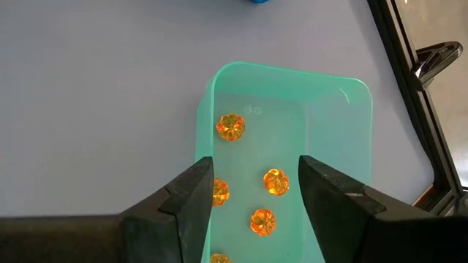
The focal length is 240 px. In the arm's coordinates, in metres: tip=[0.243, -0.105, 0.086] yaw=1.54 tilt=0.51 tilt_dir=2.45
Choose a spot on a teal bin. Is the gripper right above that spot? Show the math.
Teal bin: at (304, 109)
Going straight down, the gripper lands at: (209, 157)
Offset right in the picture ≈ 0.093 m
Offset up in the picture ≈ 0.044 m
Picture right, in the arm's axes = (cos(yaw), sin(yaw)) = (cos(1.54), sin(1.54)) = (0.031, 1.000)
Picture up, in the arm's axes = (-sin(yaw), cos(yaw)) = (-1.000, 0.031)
Move = offset right × picture right + offset up × picture up = 0.093 × (0.031, 1.000) + 0.044 × (-1.000, 0.031) = (-0.041, 0.094) m
Target = tip + move = (0.243, -0.105) + (-0.041, 0.094) = (0.202, -0.011) m
Length of the move = √((-0.041)² + 0.094²) = 0.103 m
Lined up (within 0.02 m)? 0.103 ≥ 0.02, so no
